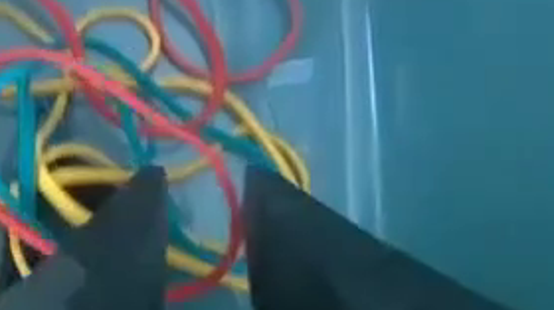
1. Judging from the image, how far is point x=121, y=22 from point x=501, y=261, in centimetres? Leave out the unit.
9.9
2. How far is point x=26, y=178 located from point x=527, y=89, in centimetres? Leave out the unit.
9.5
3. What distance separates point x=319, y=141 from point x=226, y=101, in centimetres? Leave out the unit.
2.6
